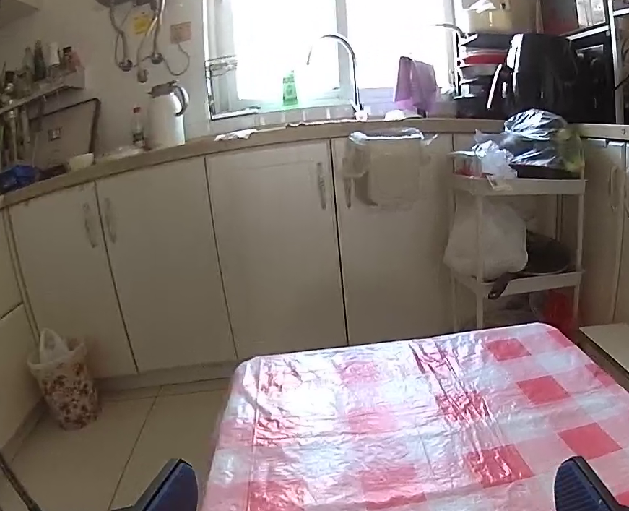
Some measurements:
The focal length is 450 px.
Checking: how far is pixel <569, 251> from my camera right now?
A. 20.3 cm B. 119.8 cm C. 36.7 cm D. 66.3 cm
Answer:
B. 119.8 cm
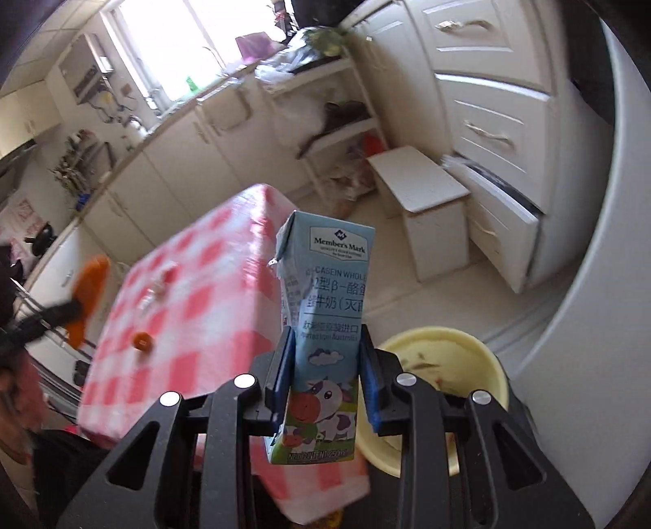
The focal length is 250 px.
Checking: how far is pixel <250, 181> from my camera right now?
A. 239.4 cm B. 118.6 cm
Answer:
B. 118.6 cm
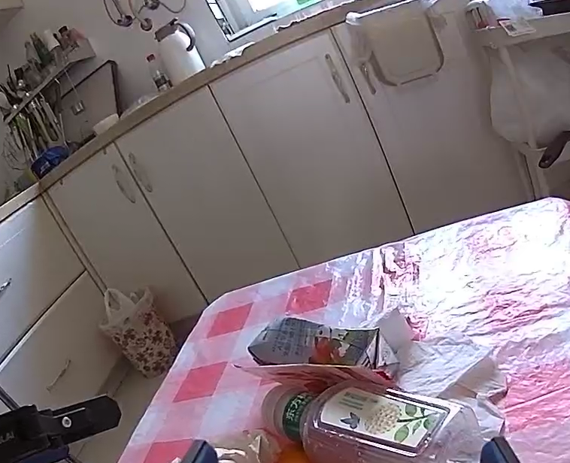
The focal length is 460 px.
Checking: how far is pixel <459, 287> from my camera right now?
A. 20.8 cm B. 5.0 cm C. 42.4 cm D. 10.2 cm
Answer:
C. 42.4 cm
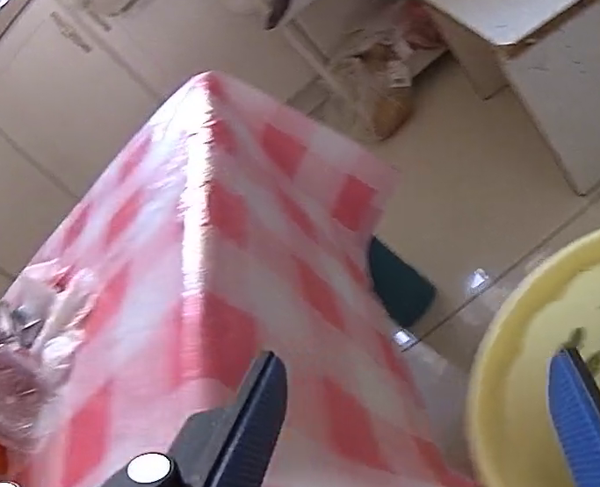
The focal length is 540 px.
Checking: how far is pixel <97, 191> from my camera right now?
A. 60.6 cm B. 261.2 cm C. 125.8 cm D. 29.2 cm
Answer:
A. 60.6 cm
